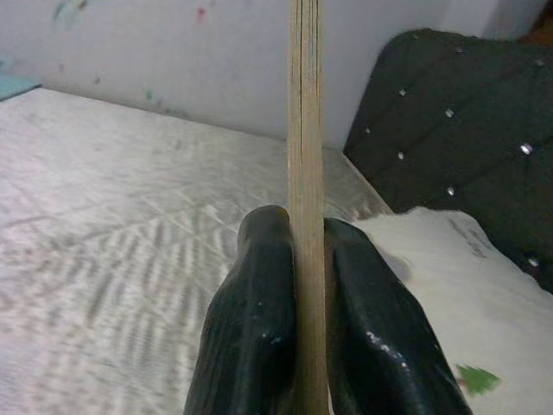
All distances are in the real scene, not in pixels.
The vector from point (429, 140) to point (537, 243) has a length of 433 mm.
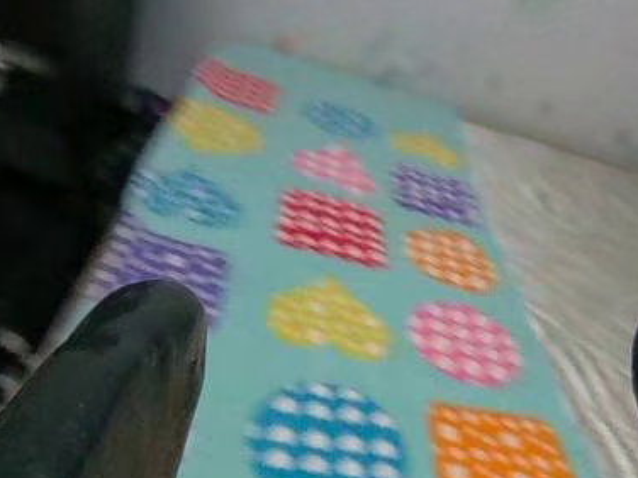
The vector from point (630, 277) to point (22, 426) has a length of 1019 mm.
